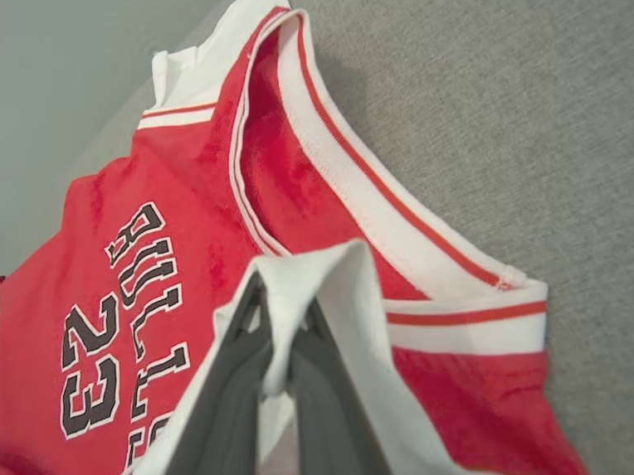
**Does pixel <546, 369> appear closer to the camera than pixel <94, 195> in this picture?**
Yep

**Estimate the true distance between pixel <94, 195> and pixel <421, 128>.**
Approx. 25.1 cm

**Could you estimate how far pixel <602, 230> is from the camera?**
Approx. 12.9 cm

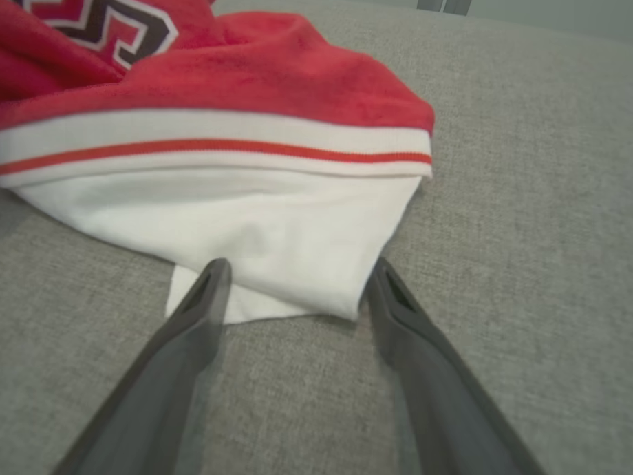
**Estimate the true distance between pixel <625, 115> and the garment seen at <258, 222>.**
Approx. 17.9 cm

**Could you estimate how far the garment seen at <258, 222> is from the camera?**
Approx. 10.3 cm

